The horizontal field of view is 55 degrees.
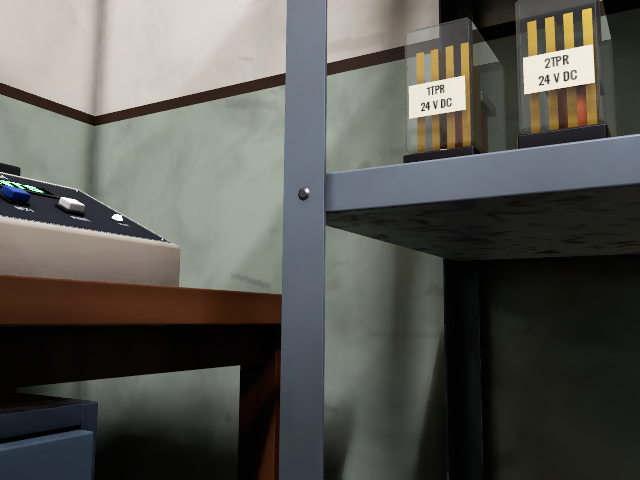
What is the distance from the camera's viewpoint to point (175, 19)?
1.135m

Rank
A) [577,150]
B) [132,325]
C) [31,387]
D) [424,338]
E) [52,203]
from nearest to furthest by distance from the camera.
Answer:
[577,150], [132,325], [52,203], [424,338], [31,387]

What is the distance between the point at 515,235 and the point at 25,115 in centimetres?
90.6

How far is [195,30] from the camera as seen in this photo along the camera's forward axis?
110.6 centimetres

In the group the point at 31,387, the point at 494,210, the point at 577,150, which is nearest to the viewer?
the point at 577,150

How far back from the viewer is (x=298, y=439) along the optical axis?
1.396 ft

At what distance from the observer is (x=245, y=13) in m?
1.051

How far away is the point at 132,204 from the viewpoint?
1.134 m

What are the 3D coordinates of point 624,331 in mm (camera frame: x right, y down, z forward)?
(352, 106, 705)

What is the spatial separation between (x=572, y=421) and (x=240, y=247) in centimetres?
54.8

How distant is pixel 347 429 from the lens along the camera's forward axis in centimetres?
86.5

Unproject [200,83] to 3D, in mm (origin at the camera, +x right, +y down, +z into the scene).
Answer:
(-212, -278, 1085)

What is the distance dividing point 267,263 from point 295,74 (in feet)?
1.749

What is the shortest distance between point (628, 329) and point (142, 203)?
81.7 centimetres

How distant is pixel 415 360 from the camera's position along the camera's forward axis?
826 mm

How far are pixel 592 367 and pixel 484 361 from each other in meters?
0.127

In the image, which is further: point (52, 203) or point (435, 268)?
point (435, 268)

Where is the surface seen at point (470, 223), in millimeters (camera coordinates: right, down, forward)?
(119, -13, 481)

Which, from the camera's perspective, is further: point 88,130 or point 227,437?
point 88,130

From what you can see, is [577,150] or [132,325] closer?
[577,150]

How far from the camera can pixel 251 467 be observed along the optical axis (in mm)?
673

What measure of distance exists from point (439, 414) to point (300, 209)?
0.467m

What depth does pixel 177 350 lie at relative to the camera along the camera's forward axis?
56.2cm
